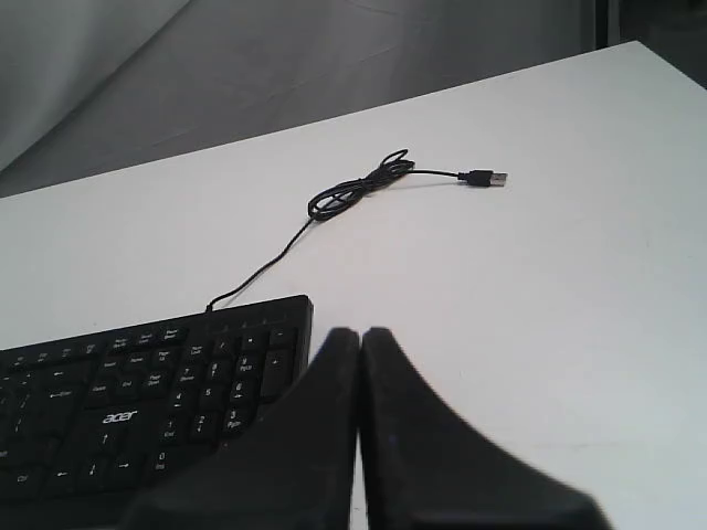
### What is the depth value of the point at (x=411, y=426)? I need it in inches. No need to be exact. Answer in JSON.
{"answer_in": 3}

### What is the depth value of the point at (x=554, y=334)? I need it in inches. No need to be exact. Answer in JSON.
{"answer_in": 13}

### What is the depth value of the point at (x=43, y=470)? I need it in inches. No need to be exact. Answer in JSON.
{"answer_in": 12}

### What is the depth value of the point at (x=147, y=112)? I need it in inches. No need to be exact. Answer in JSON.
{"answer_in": 45}

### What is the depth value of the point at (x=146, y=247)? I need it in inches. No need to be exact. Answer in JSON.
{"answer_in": 21}

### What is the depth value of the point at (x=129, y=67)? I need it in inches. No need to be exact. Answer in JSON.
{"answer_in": 43}

